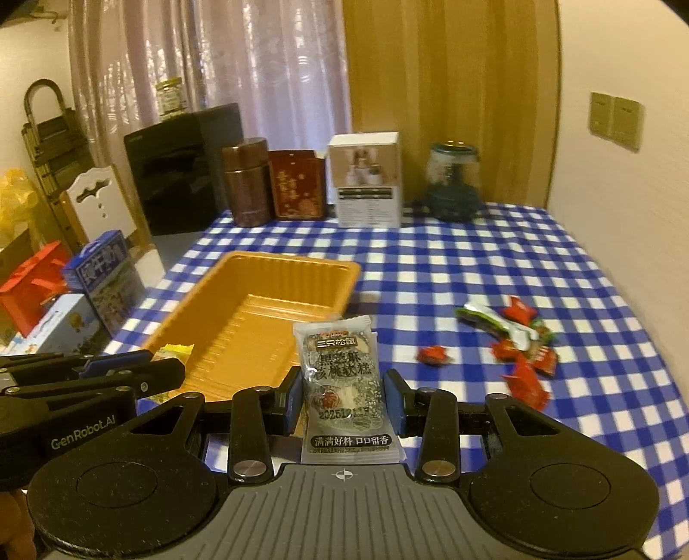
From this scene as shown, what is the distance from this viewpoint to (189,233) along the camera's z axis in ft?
3.142

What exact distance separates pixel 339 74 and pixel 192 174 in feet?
2.980

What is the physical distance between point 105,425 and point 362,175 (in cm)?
59.7

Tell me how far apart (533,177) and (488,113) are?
0.205 m

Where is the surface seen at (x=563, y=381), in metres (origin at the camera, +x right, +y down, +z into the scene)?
(0.266, 0.100, 0.316)

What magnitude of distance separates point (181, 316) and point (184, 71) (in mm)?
1578

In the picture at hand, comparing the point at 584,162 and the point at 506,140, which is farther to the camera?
the point at 506,140

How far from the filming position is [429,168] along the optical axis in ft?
2.049

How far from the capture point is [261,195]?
68.7cm

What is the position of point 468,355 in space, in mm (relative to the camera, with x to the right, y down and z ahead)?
(154, 70, 373)

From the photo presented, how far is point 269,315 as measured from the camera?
18.31 inches

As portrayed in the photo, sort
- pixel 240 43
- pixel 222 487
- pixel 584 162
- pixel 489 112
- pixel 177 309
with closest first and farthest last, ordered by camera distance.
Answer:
pixel 222 487 < pixel 177 309 < pixel 584 162 < pixel 489 112 < pixel 240 43

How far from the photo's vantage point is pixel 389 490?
0.052 meters

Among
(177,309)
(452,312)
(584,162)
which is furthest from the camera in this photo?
(584,162)

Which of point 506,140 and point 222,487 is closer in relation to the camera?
point 222,487

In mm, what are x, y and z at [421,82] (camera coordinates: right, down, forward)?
(171, -475, 577)

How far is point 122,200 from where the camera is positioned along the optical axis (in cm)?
126.1

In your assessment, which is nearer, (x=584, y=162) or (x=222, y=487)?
(x=222, y=487)

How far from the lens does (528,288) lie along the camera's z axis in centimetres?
46.3

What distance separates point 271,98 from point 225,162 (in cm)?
99.0

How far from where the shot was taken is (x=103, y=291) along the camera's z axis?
0.774 metres

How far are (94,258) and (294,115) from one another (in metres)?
1.153

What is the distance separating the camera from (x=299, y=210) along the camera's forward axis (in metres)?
0.701
